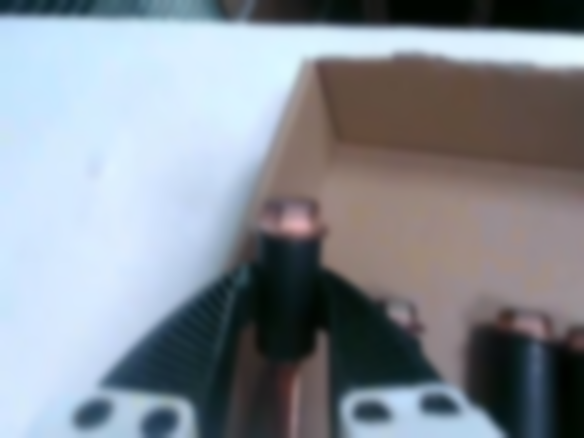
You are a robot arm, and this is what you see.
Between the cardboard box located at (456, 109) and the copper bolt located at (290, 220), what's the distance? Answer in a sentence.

The distance from the cardboard box located at (456, 109) to the copper bolt located at (290, 220) is 8.4 cm.

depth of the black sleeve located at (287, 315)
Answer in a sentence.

In camera coordinates, the black sleeve located at (287, 315) has a depth of 12.3 cm.

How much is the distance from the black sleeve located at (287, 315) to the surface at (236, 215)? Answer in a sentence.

Between the black sleeve located at (287, 315) and the surface at (236, 215), the distance is 9.1 cm.

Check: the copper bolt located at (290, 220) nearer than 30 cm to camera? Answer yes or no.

yes

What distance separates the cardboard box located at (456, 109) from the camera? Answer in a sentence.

The distance from the camera to the cardboard box located at (456, 109) is 15.8 cm.

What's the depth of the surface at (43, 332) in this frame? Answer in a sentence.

From the lens, the surface at (43, 332) is about 19.6 cm away.

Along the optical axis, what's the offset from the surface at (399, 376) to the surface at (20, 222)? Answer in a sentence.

The surface at (20, 222) sits deeper in the scene than the surface at (399, 376), by 14.9 cm.

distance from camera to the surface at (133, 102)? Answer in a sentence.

Seen from the camera, the surface at (133, 102) lies at a depth of 26.2 cm.

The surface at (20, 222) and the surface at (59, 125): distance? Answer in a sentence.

As the crow flies, the surface at (20, 222) to the surface at (59, 125) is 7.1 cm.

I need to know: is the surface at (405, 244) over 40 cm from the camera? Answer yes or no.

no

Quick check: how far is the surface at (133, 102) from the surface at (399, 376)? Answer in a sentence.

The straight-line distance between the surface at (133, 102) and the surface at (399, 376) is 24.2 cm.

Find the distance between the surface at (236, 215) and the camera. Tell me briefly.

The surface at (236, 215) sits 20.4 cm from the camera.

